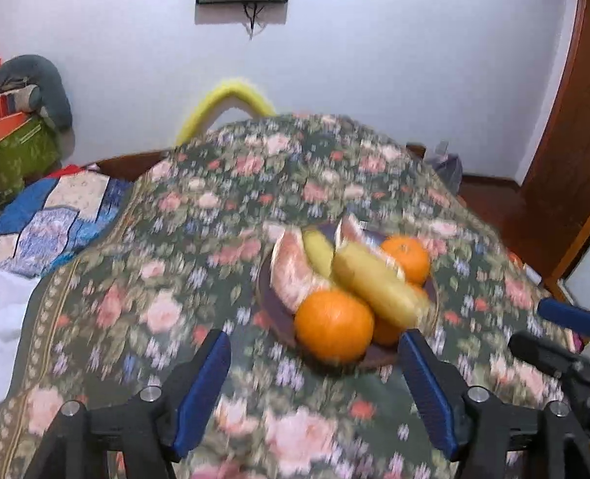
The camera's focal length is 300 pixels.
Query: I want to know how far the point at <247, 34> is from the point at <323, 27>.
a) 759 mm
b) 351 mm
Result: b
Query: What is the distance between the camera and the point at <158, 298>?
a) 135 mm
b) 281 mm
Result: b
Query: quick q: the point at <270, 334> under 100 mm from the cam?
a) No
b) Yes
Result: a
